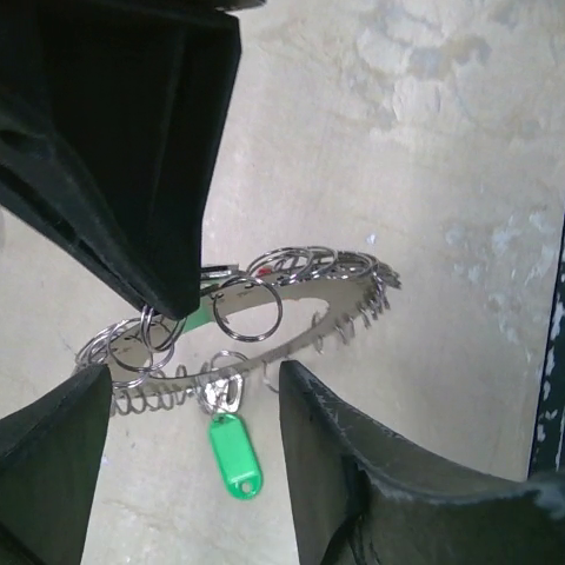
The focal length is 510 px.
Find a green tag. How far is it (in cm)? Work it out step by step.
Position in the image: (230, 436)
Opposite edges: (221, 414), (249, 498)
Size in the image = √((249 - 221)² + (498 - 414)²) = 89 px
Real size ≈ 4.8 cm
Depth = focal length × real size / size in the image = 510 × 4.8 / 89 = 27.5 cm
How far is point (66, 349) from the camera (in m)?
0.341
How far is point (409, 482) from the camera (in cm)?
6.4
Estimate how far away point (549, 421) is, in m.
0.244
